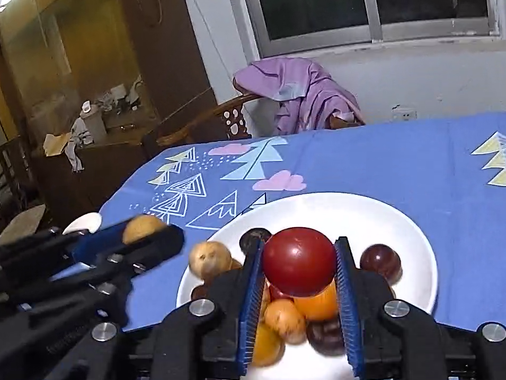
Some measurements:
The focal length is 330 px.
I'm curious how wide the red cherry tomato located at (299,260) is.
25 millimetres.

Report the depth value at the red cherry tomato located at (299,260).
105 millimetres.

